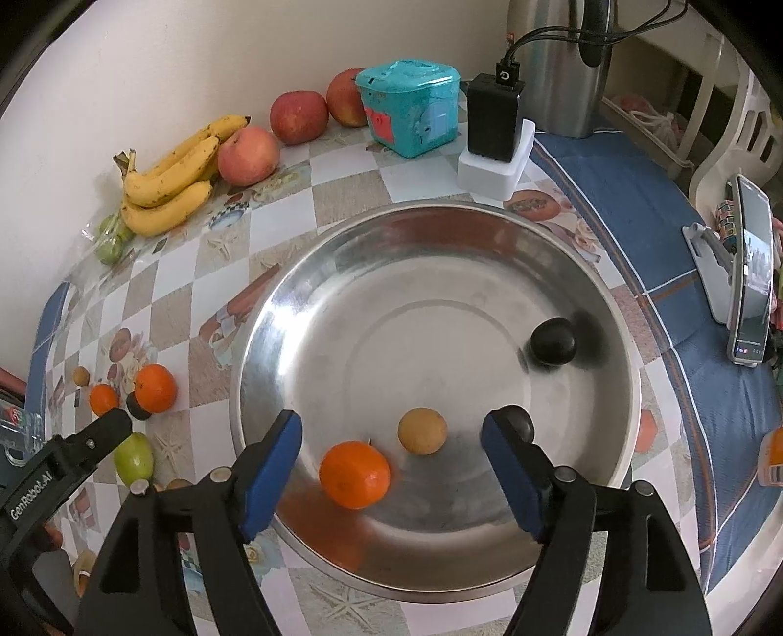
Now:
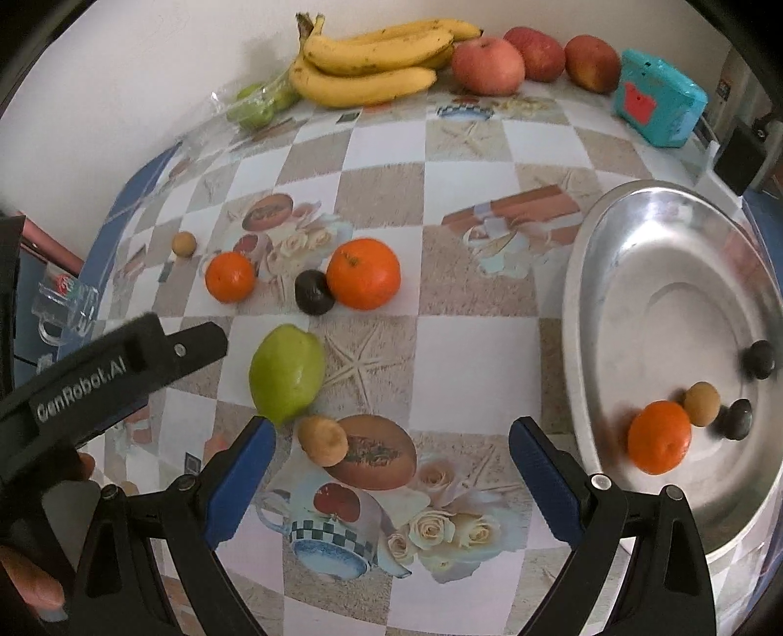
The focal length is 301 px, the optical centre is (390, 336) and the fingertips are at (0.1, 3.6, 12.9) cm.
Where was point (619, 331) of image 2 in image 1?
[318, 383]
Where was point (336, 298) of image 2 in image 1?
[145, 409]
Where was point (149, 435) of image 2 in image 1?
[93, 519]
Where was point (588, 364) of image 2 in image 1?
[268, 424]
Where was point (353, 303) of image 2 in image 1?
[151, 410]
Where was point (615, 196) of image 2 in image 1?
[288, 272]
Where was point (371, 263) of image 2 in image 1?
[149, 384]
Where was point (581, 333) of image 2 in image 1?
[247, 406]
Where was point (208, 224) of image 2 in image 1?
[92, 357]
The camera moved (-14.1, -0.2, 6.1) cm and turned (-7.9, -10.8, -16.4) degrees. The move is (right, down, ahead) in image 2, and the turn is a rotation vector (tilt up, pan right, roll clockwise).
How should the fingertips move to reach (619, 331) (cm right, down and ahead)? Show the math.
Same point in image 1: (318, 383)
Lens distortion: too large to triangulate
Depth ≈ 13.2 cm
Right of the camera ≈ 12.8 cm
Down from the camera ≈ -0.3 cm
Offset = (right, down, depth) - fingertips = (12.8, -0.3, 13.2) - (0.1, 3.6, 12.9) = (12.7, -3.9, 0.3) cm
Between the fingers? no
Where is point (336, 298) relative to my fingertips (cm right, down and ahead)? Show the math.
Same point in image 1: (145, 409)
Lens distortion: too large to triangulate
Depth ≈ 15.7 cm
Right of the camera = (x - centre x) · depth / focal length = (336 - 390) · 15.7 / 301 = -2.8 cm
Down from the camera = (y - centre y) · depth / focal length = (298 - 336) · 15.7 / 301 = -2.0 cm
Offset = (right, down, depth) - fingertips = (-2.8, -2.0, 15.7) - (0.1, 3.6, 12.9) = (-2.9, -5.6, 2.8) cm
Between the fingers? no
